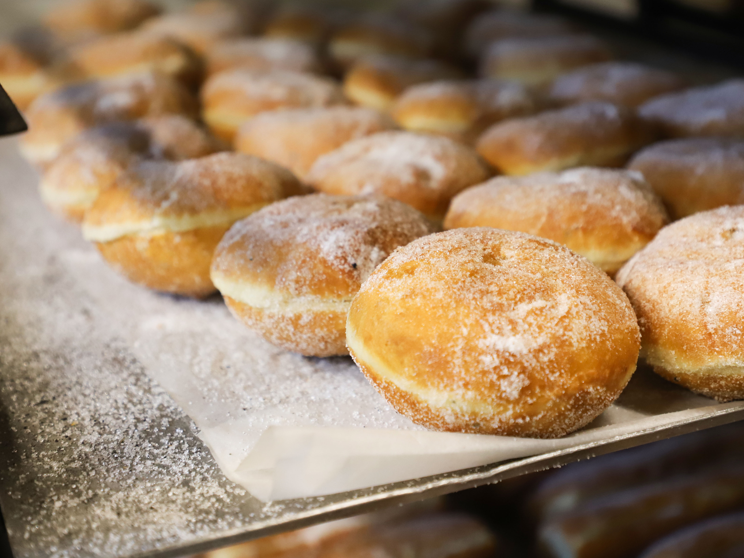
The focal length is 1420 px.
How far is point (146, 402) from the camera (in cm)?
47.6
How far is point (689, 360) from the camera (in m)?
0.449
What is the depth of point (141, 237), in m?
0.538
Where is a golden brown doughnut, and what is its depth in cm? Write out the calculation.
Location: (492, 334)
Endpoints: (350, 317), (637, 351)
Size in the image = √((637 − 350)² + (351 − 317)²) = 289 px
Physical size ≈ 8.8 cm
Depth = focal length × physical size ÷ size in the image = 1420 × 8.8 ÷ 289 = 43.2 cm
